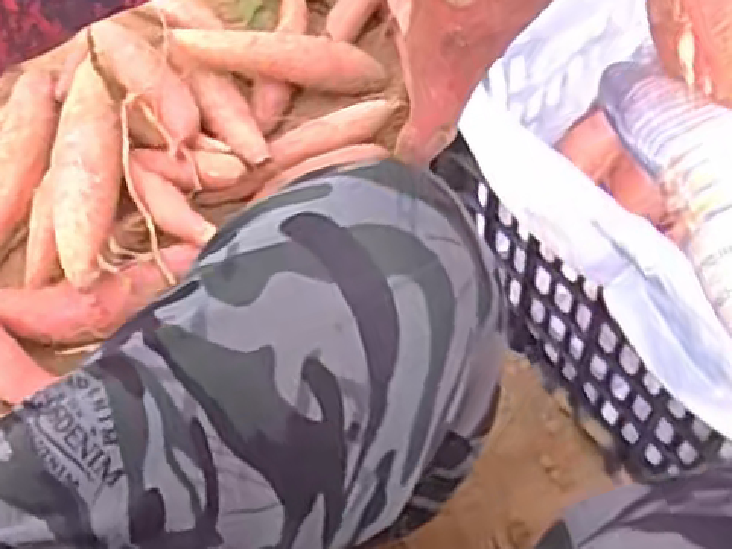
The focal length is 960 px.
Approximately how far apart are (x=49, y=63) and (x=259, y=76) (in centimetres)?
23.0

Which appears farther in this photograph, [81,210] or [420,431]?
[81,210]

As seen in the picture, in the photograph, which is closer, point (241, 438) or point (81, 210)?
point (241, 438)

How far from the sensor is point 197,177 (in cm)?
84.9

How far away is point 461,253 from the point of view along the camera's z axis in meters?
0.379

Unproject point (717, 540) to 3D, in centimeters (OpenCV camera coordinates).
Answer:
(10.3, 7.7, 30.5)

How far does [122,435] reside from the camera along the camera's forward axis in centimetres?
39.3

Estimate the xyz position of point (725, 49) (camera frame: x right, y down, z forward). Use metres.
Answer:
(0.109, -0.070, 0.297)

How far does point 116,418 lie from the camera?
0.395 meters

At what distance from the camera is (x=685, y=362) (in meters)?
0.584

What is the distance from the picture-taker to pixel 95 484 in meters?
0.396

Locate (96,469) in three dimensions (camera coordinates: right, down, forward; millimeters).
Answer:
(-111, 79, 395)

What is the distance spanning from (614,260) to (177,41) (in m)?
0.511

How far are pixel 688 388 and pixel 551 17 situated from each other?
270 millimetres

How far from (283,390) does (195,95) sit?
577mm

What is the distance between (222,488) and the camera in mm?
387

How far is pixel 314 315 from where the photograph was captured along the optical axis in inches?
14.39

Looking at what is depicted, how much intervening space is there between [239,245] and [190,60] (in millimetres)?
562

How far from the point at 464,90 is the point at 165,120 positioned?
53.1 cm

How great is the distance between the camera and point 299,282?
367 millimetres

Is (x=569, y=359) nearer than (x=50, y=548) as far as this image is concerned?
No
